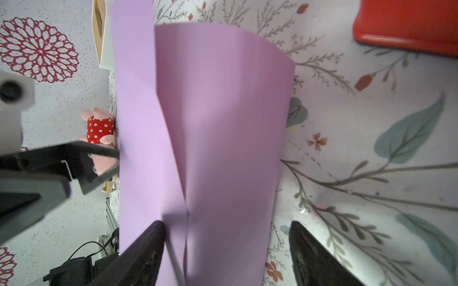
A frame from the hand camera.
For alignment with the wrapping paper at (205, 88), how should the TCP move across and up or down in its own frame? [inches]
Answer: 0.4 in left, 3.0 in up
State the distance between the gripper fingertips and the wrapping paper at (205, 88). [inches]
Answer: 3.0 in
